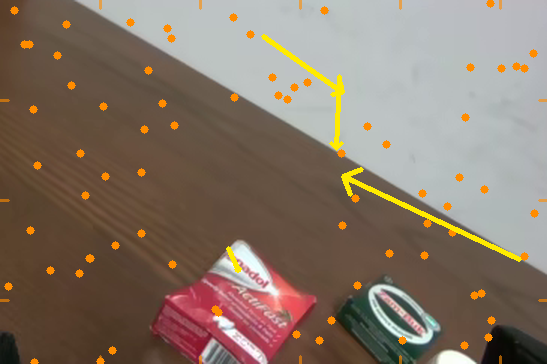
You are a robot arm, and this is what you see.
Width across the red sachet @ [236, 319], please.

Something like 62 millimeters.

